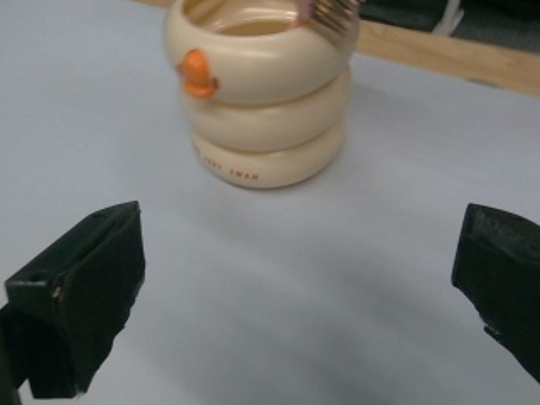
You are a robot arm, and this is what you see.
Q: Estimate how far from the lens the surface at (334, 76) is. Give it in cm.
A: Around 19.0 cm.
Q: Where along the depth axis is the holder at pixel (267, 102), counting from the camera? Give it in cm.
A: Around 18.1 cm.
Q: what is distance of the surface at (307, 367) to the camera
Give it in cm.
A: Around 17.1 cm.
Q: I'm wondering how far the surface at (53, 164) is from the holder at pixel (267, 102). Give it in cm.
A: Around 17.7 cm.
